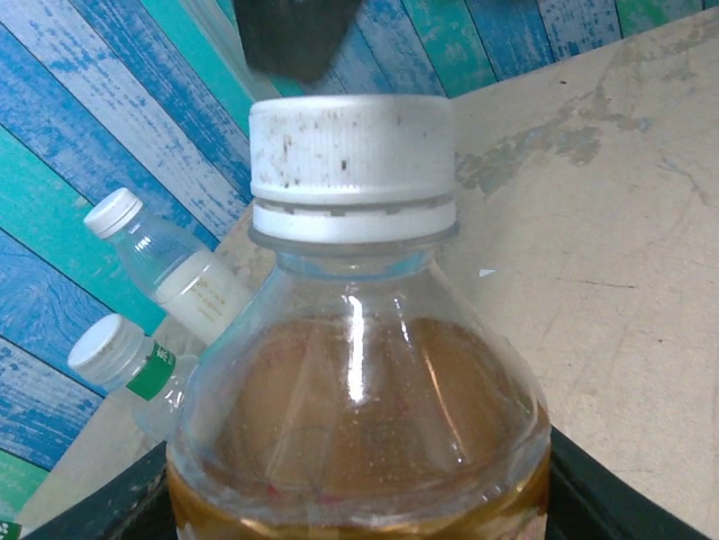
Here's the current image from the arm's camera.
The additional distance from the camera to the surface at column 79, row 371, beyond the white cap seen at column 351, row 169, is 198 millimetres.
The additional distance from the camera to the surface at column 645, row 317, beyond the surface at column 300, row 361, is 201 millimetres.
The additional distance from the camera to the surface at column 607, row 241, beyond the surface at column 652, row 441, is 98 millimetres.
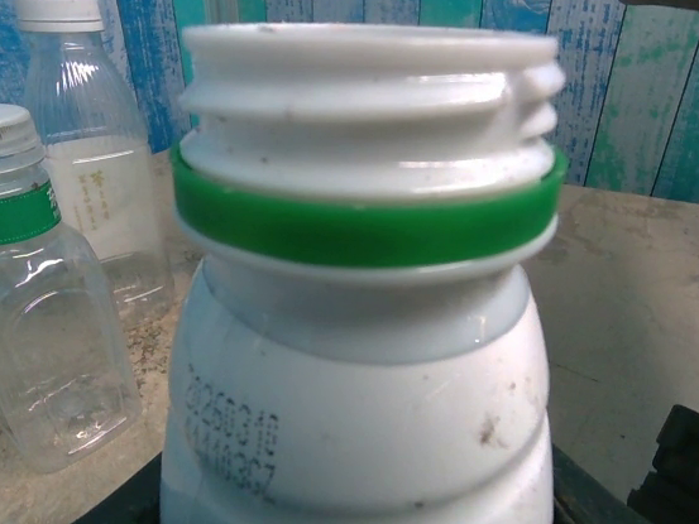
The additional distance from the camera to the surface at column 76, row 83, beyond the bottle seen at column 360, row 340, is 212 millimetres.
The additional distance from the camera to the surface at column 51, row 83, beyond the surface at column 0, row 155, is 84 millimetres.
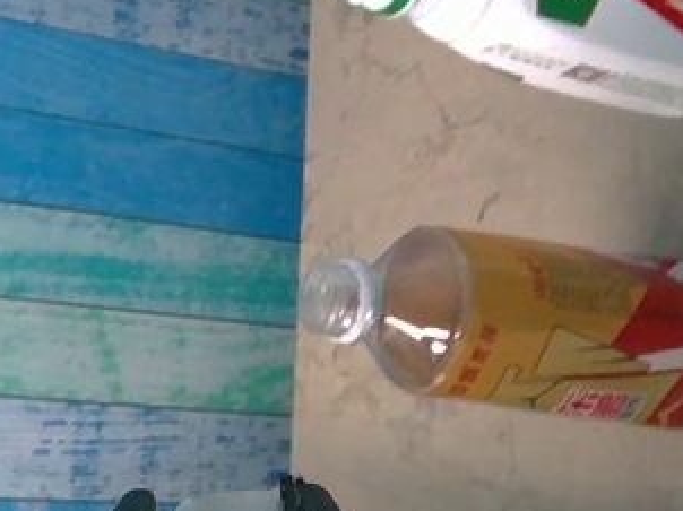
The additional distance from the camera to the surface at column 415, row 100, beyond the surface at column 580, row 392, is 280 millimetres.
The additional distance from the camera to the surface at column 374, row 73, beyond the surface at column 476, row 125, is 124 millimetres.
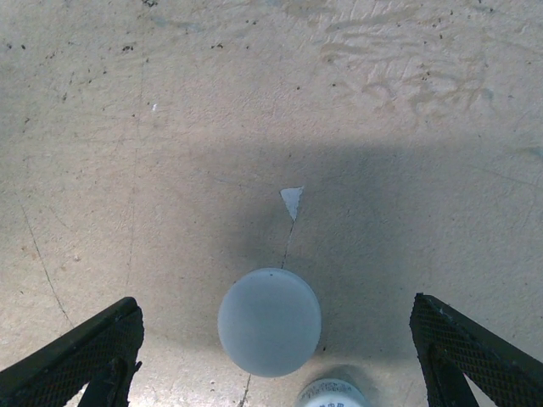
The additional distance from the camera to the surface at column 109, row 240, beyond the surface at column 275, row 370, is 28 millimetres.
